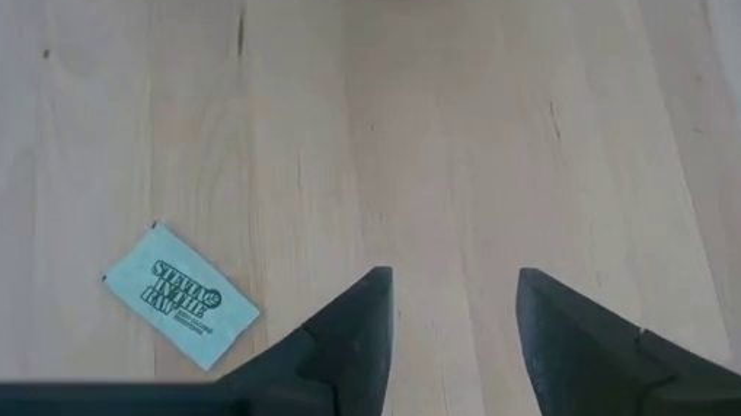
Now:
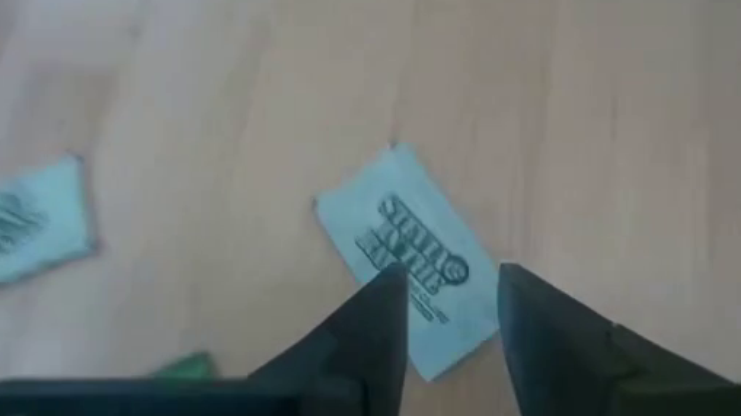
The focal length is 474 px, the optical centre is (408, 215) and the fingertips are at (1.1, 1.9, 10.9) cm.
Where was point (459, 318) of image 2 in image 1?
[218, 330]
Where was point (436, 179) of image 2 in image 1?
[188, 243]
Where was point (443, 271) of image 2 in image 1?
[204, 301]
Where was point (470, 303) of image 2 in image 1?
[224, 318]
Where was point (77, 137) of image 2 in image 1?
out of view
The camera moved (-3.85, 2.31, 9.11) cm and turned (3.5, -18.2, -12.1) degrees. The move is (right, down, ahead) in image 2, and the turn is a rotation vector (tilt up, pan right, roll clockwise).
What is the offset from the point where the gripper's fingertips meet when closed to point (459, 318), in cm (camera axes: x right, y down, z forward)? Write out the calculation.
Same point in image 1: (218, 330)
Lens distortion: small
Corrected for the turn = (218, 330) rotated by (-3.5, 18.2, 12.1) degrees = (354, 326)
Parallax in x = 354 - 459 = -105 px
Pixels from centre = 354 - 408 = -54 px
Depth = (focal length × move right - pixels from centre × move ahead) / parallax = (474 × (-3.85) - (-54) × 9.11) / (-105) = (-1824.9 - (-491.94)) / (-105) = -1332.96 / (-105) = 12.7 cm
Right of the camera = (x - centre x) × depth / focal length = (459 - 408) × 12.7 / 474 = 1.4 cm
Down from the camera = (y - centre y) × depth / focal length = (318 - 215) × 12.7 / 474 = 2.8 cm
From the fingertips = (right, down, depth) - fingertips = (1.4, 2.8, 12.7) - (1.1, 1.9, 10.9) = (0.3, 0.9, 1.8) cm
Between the fingers? maybe
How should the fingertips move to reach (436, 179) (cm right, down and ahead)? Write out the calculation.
Same point in image 1: (188, 243)
Lens distortion: small
Corrected for the turn = (188, 243) rotated by (-3.5, 18.2, 12.1) degrees = (347, 241)
Parallax in x = 347 - 436 = -89 px
Pixels from centre = 347 - 408 = -61 px
Depth = (focal length × move right - pixels from centre × move ahead) / parallax = (474 × (-3.85) - (-61) × 9.11) / (-89) = (-1824.9 - (-555.71)) / (-89) = -1269.19 / (-89) = 14.3 cm
Right of the camera = (x - centre x) × depth / focal length = (436 - 408) × 14.3 / 474 = 0.8 cm
Down from the camera = (y - centre y) × depth / focal length = (179 - 215) × 14.3 / 474 = -1.1 cm
From the fingertips = (right, down, depth) - fingertips = (0.8, -1.1, 14.3) - (1.1, 1.9, 10.9) = (-0.3, -3.0, 3.4) cm
Between the fingers? no
